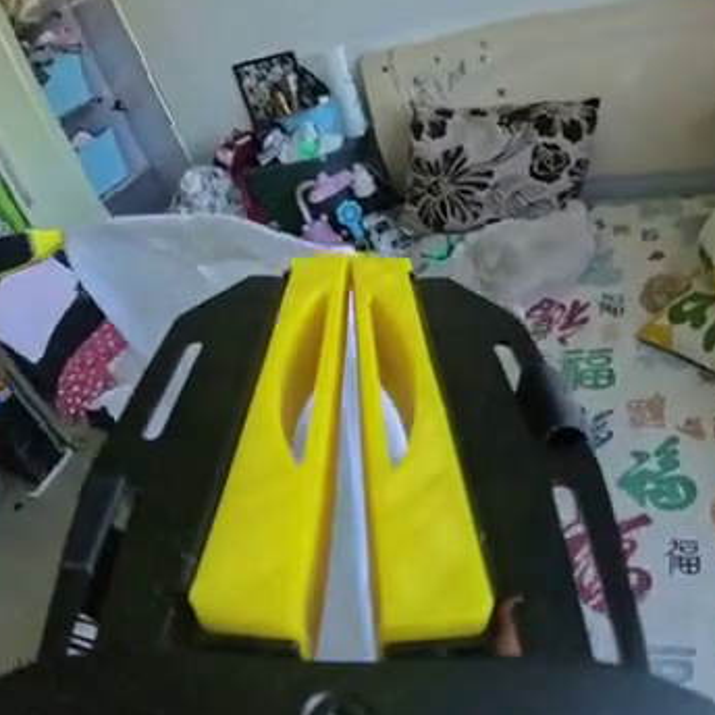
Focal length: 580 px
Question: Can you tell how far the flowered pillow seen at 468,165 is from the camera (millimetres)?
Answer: I'd estimate 1649mm.

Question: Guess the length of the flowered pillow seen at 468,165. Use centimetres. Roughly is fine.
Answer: 54cm.

